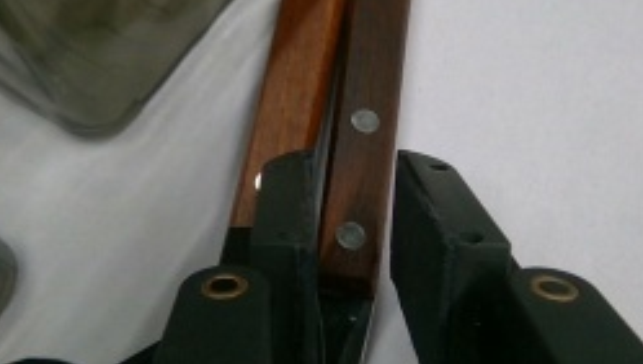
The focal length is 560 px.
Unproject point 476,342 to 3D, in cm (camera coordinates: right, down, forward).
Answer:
(2.0, 2.1, 7.5)

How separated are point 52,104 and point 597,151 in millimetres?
125

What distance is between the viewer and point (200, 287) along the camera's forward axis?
0.07m

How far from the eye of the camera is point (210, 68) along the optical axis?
141mm

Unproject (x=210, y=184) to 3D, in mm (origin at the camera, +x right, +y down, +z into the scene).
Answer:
(-25, 1, 128)

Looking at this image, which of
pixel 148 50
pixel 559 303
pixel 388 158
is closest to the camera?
pixel 559 303

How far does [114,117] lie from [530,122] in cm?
9.9

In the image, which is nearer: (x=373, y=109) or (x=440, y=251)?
(x=440, y=251)

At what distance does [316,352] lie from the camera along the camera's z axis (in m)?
0.08

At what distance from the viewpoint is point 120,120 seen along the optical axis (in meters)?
0.13

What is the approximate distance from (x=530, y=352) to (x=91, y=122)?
0.10 meters

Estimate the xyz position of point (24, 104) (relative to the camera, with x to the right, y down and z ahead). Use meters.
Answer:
(-0.072, -0.019, 0.133)

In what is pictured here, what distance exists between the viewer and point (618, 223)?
126mm

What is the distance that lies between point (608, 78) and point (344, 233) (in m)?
0.09

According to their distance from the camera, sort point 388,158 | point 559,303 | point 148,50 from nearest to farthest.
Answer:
point 559,303 → point 388,158 → point 148,50

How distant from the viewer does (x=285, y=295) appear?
7.7 centimetres

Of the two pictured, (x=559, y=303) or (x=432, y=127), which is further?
(x=432, y=127)

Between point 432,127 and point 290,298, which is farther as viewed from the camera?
point 432,127

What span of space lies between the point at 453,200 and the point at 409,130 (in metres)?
0.06

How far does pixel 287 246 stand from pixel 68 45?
0.06 meters

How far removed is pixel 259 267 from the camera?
76 mm

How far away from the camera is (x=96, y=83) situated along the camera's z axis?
0.12 meters

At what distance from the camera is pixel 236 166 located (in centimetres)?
13.0
